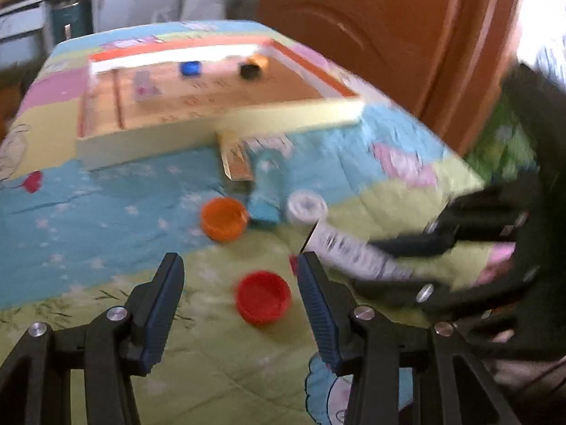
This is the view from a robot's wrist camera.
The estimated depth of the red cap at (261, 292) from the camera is 151 millimeters.
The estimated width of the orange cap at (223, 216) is 31 millimeters.
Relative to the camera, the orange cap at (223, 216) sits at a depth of 186 millimeters.
